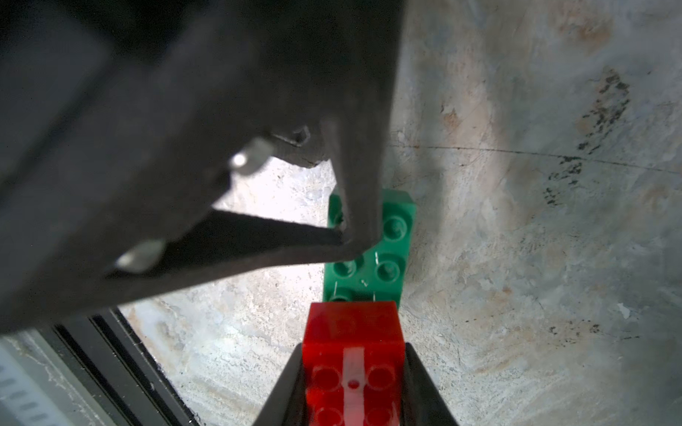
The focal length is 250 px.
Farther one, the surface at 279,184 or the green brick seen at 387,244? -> surface at 279,184
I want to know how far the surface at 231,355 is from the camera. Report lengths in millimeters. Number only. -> 166
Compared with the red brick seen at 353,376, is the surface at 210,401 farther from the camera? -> Yes.
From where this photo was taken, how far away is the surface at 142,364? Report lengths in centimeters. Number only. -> 17
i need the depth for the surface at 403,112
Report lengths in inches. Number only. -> 5
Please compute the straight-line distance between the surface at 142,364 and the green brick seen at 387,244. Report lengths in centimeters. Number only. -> 19
